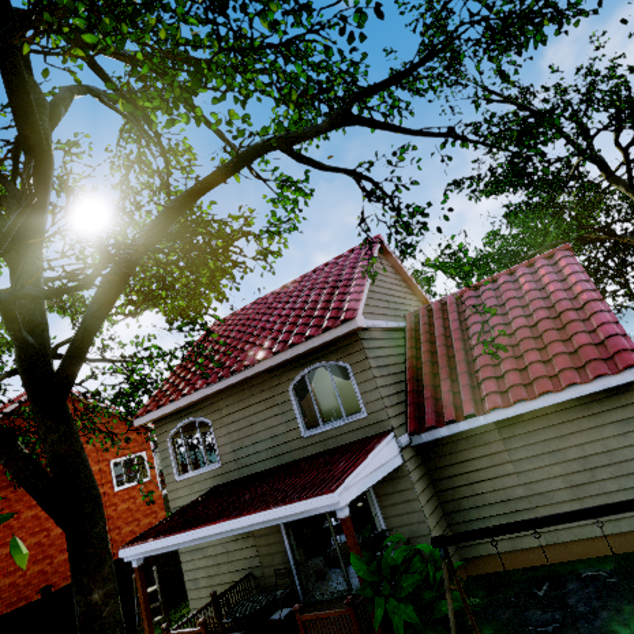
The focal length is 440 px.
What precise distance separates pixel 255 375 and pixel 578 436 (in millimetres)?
8008

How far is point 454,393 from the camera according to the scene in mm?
11063

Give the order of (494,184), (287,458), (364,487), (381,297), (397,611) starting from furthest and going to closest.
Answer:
1. (494,184)
2. (381,297)
3. (287,458)
4. (364,487)
5. (397,611)

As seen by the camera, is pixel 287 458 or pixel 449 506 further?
pixel 287 458

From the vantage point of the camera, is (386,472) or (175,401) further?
(175,401)

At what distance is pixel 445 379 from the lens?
37.4ft

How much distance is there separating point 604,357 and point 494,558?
5.17 m

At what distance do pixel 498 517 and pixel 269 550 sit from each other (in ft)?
19.5

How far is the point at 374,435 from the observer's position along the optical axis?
1077cm

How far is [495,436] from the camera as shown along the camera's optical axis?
10.4 m

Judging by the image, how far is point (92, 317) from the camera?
489 centimetres

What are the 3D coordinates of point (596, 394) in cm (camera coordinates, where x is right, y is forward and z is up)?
(595, 941, -162)

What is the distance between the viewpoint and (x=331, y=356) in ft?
37.6

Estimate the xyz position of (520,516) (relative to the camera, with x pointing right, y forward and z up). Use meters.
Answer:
(4.54, 10.15, -4.40)

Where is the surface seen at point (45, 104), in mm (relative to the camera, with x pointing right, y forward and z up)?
(-3538, 5494, 2780)

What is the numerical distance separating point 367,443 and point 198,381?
6.03 m

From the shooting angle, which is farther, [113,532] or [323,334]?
[113,532]

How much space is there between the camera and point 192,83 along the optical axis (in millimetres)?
3918

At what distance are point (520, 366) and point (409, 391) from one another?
2.88 m

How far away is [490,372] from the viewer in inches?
420

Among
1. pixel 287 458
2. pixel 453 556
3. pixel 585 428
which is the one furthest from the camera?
pixel 287 458

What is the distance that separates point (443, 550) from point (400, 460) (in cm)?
470

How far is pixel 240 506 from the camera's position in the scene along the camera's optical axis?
9476 mm
